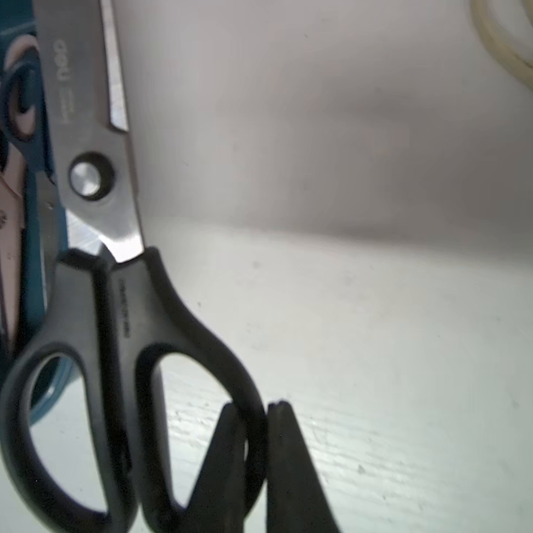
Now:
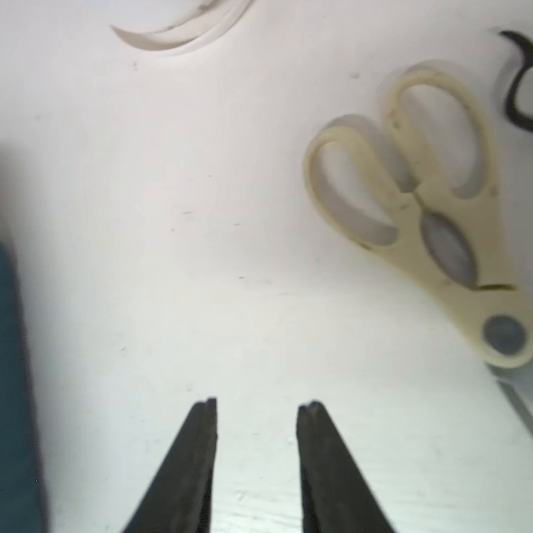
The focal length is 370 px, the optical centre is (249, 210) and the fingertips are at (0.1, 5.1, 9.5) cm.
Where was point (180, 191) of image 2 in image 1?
[320, 2]
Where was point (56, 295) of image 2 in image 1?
[159, 87]
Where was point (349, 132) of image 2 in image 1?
out of view
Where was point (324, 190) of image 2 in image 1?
[488, 13]
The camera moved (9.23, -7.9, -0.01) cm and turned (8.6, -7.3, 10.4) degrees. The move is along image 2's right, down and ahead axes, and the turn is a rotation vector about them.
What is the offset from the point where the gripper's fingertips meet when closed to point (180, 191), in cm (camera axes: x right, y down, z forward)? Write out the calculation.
Same point in image 1: (320, 2)
Lens distortion: small
Corrected for the turn = (320, 2) rotated by (-8.6, 7.3, -10.4) degrees = (331, 53)
Parallax in x = 331 - 180 = 151 px
Pixels from centre = 331 - 249 = 82 px
Depth = (focal length * move right - pixels from centre * move ahead) / parallax = (370 * 9.23 - 82 * (-0.01)) / 151 = (3415.1 - (-0.82)) / 151 = 3415.92 / 151 = 22.6 cm
Right of the camera = (x - centre x) * depth / focal length = (180 - 249) * 22.6 / 370 = -4.2 cm
Down from the camera = (y - centre y) * depth / focal length = (191 - 210) * 22.6 / 370 = -1.2 cm
Offset = (right, down, depth) - fingertips = (-4.2, -1.2, 22.6) - (0.1, 5.1, 9.5) = (-4.3, -6.3, 13.1) cm
If I closed now, would that point be between the fingertips? no
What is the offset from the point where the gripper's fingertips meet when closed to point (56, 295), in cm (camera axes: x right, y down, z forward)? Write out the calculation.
Same point in image 1: (159, 87)
Lens distortion: small
Corrected for the turn = (159, 87) rotated by (-8.6, 7.3, -10.4) degrees = (195, 161)
Parallax in x = 195 - 56 = 139 px
Pixels from centre = 195 - 249 = -54 px
Depth = (focal length * move right - pixels from centre * move ahead) / parallax = (370 * 9.23 - (-54) * (-0.01)) / 139 = (3415.1 - 0.54) / 139 = 3414.56 / 139 = 24.6 cm
Right of the camera ~ -12.8 cm
Down from the camera ~ 5.3 cm
Offset = (right, down, depth) - fingertips = (-12.8, 5.3, 24.6) - (0.1, 5.1, 9.5) = (-12.9, 0.2, 15.1) cm
If I closed now, would that point be between the fingertips? no
